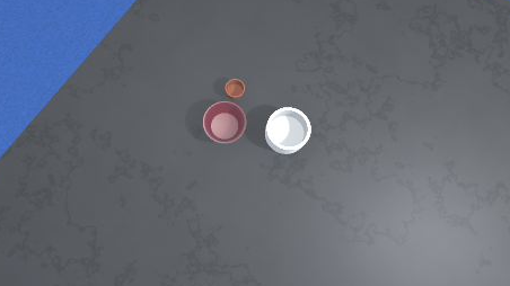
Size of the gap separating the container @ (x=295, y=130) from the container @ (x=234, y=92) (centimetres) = 6.0
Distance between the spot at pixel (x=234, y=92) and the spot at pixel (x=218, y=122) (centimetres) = 5.7
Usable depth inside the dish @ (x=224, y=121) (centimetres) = 2.5
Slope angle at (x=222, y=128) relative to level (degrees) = 0
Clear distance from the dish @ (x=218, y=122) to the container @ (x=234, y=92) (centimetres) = 1.3
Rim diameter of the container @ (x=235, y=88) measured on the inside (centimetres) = 2.9
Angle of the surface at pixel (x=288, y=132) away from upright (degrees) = 90
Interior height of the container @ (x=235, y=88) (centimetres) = 1.5
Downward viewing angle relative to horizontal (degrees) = 77
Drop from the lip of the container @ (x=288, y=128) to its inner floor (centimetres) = 3.0
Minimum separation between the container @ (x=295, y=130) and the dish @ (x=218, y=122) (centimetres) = 3.2
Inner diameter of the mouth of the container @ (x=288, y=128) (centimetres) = 5.9
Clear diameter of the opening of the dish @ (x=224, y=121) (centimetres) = 6.5
